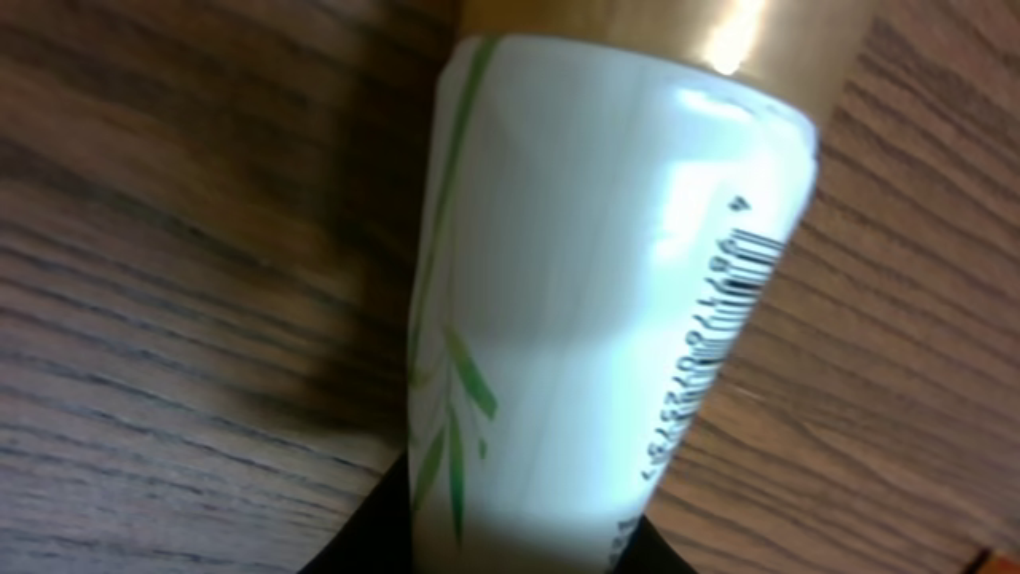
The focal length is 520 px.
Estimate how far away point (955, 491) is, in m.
0.193
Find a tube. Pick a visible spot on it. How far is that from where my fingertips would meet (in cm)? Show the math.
Where the fingertips would meet: at (504, 474), depth ≈ 9.5 cm
Tube: at (631, 110), depth ≈ 5.1 cm
Ahead = object depth - fingertip depth = 5.1 - 9.5 = -4.4 cm
Right of the fingertips ≈ 1.3 cm
Down from the fingertips ≈ -5.2 cm
Total distance = √(ahead² + right² + down²) = √((-4.4)² + 1.3² + (-5.2)²) = 6.9 cm
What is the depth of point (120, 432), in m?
0.089
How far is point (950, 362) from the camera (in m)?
0.171
